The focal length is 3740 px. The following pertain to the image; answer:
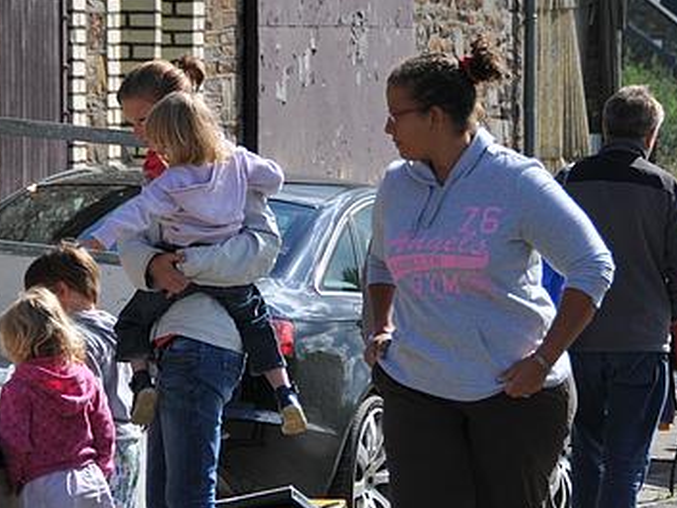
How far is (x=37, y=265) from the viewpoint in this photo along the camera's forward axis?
12.0m

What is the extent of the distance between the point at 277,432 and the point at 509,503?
442 cm

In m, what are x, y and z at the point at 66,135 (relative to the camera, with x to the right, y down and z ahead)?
(-0.98, -0.43, 13.47)

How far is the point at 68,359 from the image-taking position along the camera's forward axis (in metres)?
11.4

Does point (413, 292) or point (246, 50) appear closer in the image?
point (413, 292)

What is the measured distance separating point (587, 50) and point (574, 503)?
28.8 meters

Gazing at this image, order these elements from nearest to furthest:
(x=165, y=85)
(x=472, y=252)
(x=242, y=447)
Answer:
(x=472, y=252) < (x=165, y=85) < (x=242, y=447)

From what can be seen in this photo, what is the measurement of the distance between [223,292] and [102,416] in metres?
0.56

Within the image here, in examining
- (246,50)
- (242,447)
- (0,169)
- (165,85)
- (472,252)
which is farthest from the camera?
(246,50)

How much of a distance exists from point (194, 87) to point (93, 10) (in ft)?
48.6

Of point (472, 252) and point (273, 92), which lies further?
point (273, 92)

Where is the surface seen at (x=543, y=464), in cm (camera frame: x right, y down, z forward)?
(56, 58, 1025)

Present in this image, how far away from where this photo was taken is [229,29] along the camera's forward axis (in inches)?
1181

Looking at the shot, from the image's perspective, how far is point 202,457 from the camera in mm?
11343

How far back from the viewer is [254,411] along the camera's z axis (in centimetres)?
1438

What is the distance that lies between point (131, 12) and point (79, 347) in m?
17.0

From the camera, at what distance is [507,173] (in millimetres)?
10198

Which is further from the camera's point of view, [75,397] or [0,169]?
[0,169]

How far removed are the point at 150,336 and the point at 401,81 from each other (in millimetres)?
1547

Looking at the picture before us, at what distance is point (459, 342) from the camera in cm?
1005

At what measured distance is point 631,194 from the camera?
48.7ft

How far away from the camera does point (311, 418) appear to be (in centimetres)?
1484

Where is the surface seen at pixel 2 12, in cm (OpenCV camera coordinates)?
(-226, -163, 2524)
